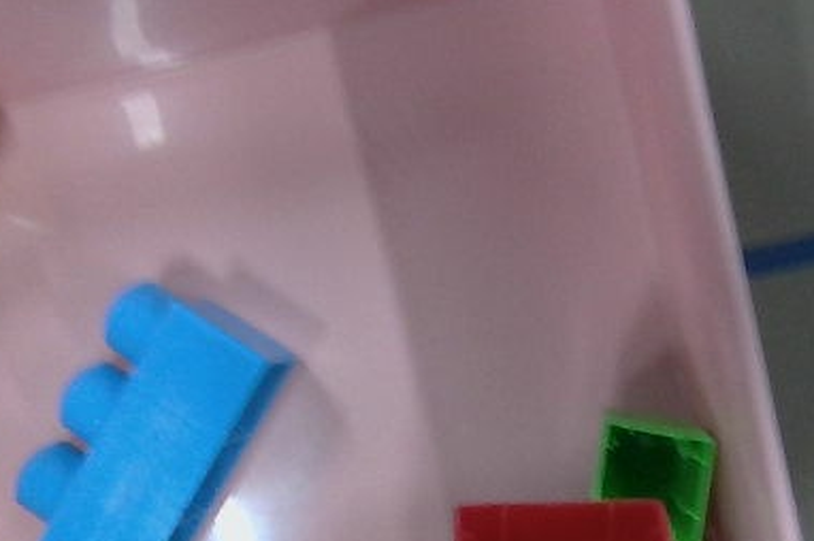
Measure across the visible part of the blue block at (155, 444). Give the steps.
Real size ≈ 6.0 cm
Opposite edges: (64, 392), (221, 483)
Apparent size = √((221 − 64)² + (483 − 392)²) = 181 px
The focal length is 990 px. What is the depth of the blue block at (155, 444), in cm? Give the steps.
Distance from the camera = focal length × real size / apparent size = 990 × 6.0 / 181 = 32.8 cm
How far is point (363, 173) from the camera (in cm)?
34.3
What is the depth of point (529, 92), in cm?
33.7
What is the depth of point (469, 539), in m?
0.146
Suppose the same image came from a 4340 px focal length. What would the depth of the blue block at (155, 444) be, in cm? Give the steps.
Distance from the camera = focal length × real size / apparent size = 4340 × 6.0 / 181 = 143.9 cm
